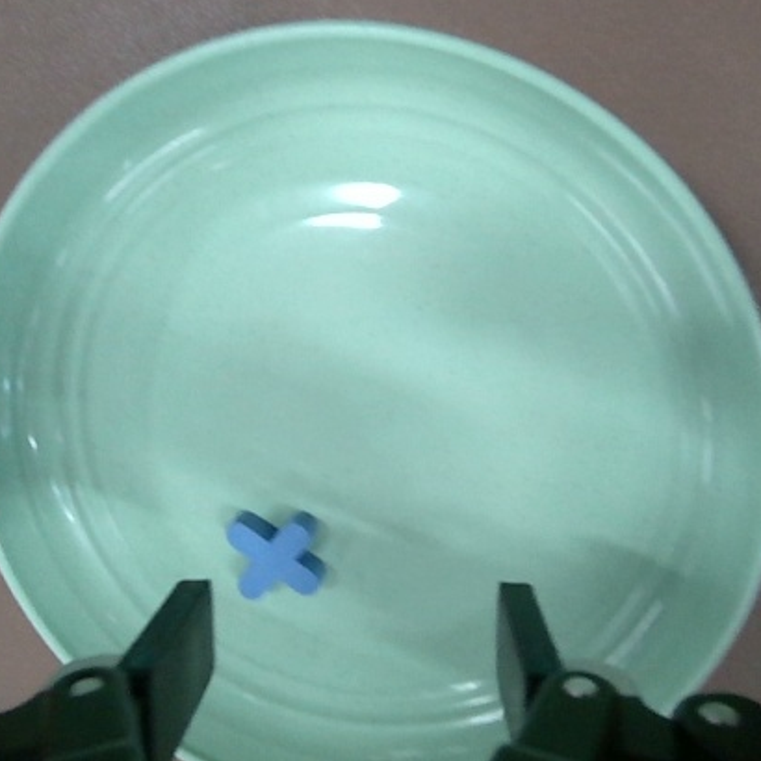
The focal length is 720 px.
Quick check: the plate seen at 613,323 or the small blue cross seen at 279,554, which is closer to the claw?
the small blue cross
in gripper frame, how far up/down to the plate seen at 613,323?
up 7.2 cm
